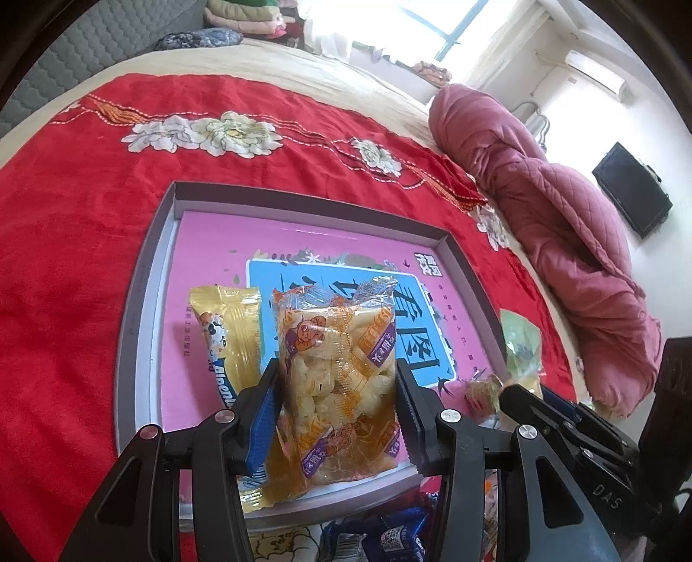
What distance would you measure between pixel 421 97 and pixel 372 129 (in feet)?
8.757

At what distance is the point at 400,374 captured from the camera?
0.100m

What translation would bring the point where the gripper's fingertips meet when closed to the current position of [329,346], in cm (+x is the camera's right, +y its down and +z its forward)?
(-0.4, -1.7, -3.9)

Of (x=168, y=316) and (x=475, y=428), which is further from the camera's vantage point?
(x=168, y=316)

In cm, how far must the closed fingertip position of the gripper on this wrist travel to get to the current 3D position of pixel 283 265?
10.2

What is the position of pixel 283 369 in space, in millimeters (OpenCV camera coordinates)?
(-22, 28, 98)

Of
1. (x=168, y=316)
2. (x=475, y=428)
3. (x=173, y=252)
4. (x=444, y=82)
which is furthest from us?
(x=444, y=82)

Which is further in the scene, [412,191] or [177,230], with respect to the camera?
[412,191]

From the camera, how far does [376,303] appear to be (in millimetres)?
103

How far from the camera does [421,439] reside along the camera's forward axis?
6.9cm

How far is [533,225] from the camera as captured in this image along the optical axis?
54.3 cm

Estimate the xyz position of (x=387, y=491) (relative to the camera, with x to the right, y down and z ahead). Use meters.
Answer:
(0.025, 0.104, 0.112)

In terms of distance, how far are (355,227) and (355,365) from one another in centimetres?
18.9

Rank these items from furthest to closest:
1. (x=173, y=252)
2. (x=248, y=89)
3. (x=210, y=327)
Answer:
(x=248, y=89), (x=173, y=252), (x=210, y=327)

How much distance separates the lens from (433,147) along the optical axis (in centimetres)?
68.7

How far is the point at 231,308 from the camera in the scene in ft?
0.429

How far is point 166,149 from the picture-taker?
0.211 meters

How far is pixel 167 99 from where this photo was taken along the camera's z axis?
0.854 feet

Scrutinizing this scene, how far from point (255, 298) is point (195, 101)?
371mm

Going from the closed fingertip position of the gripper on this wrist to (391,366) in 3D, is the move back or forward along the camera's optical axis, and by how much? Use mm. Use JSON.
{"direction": "back", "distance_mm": 31}

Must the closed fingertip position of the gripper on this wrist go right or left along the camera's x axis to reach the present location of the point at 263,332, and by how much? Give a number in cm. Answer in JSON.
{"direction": "left", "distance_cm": 4.9}

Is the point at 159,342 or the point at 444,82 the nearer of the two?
the point at 159,342

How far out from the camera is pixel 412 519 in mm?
90

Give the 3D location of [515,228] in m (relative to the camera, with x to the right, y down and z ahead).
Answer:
(0.472, -0.181, 0.589)

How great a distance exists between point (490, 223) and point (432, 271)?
11.02 inches

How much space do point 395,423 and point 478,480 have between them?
0.178ft
